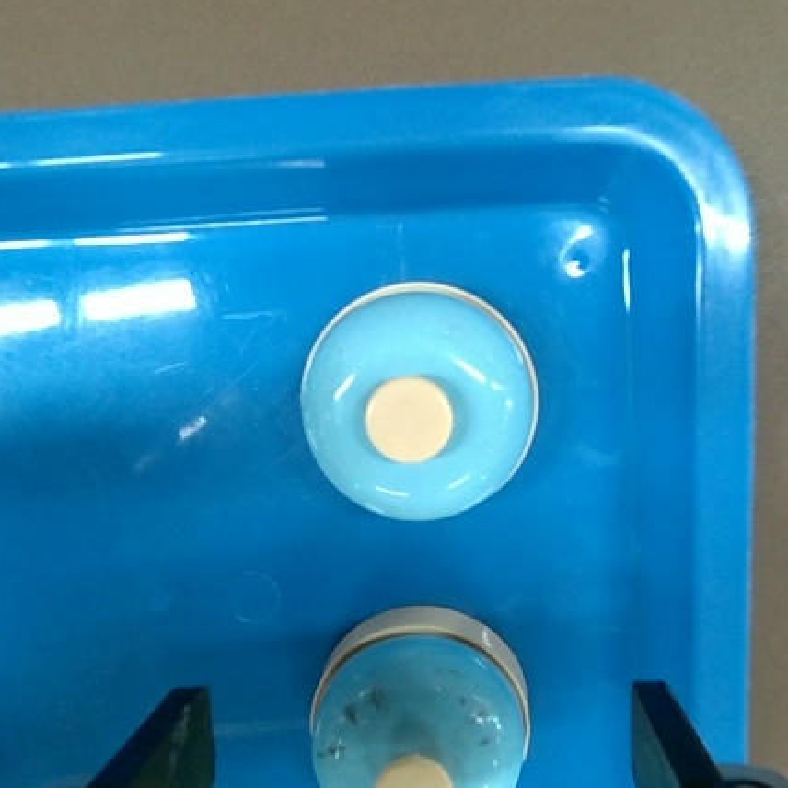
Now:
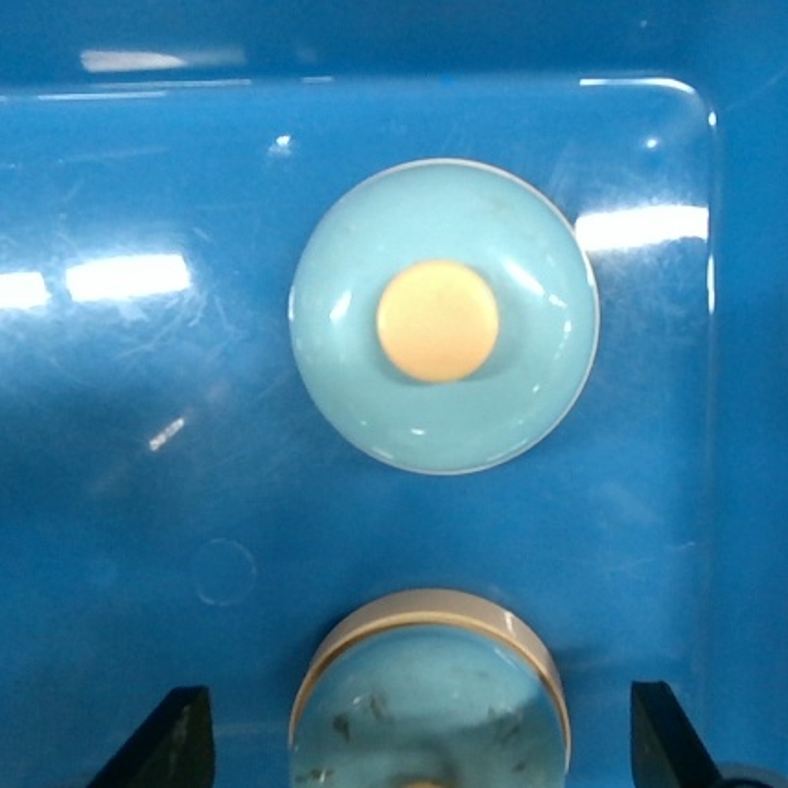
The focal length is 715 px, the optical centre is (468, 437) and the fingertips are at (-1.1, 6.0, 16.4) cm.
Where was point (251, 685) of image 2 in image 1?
[280, 684]
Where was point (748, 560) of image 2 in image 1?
[656, 578]
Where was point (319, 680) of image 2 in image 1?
[333, 678]
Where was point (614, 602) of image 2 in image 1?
[559, 612]
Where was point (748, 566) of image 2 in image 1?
[656, 583]
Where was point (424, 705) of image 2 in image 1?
[412, 696]
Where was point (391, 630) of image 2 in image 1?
[386, 640]
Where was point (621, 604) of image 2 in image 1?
[565, 613]
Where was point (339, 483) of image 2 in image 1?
[344, 524]
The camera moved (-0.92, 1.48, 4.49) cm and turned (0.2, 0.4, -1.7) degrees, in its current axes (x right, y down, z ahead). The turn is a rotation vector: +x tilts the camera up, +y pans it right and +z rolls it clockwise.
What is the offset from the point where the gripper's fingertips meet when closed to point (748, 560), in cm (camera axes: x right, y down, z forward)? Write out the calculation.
In image 1: (656, 578)
Lens distortion: small
Corrected for the turn = (656, 578) rotated by (-0.2, -0.4, 1.7) degrees = (647, 586)
Disparity in x = 647 - 748 = -101 px
Pixels from centre = 647 - 468 = 179 px
Depth = (focal length * move right - pixels from centre * move ahead) / disparity = (715 * (-0.92) - 179 * 4.49) / (-101) = (-657.8 - 803.71) / (-101) = -1461.51 / (-101) = 14.5 cm
Right of the camera = (x - centre x) * depth / focal length = (748 - 468) * 14.5 / 715 = 5.7 cm
Down from the camera = (y - centre y) * depth / focal length = (560 - 437) * 14.5 / 715 = 2.5 cm
Offset = (right, down, depth) - fingertips = (5.7, 2.5, 14.5) - (-1.1, 6.0, 16.4) = (6.8, -3.5, -1.9) cm
If I closed now, would that point be between the fingertips? no
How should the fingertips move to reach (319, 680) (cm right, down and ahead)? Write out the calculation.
In image 1: (333, 678)
Lens distortion: small
Corrected for the turn = (333, 678) rotated by (-0.2, -0.4, 1.7) degrees = (321, 677)
Disparity in y = 677 - 680 = -3 px, too small to triangulate
Depth by eye ~ 14.8 cm
Right of the camera = (x - centre x) * depth / focal length = (319 - 468) * 14.8 / 715 = -3.1 cm
Down from the camera = (y - centre y) * depth / focal length = (680 - 437) * 14.8 / 715 = 5.0 cm
Offset = (right, down, depth) - fingertips = (-3.1, 5.0, 14.8) - (-1.1, 6.0, 16.4) = (-2.0, -1.0, -1.6) cm
If I closed now, would that point be between the fingertips? maybe
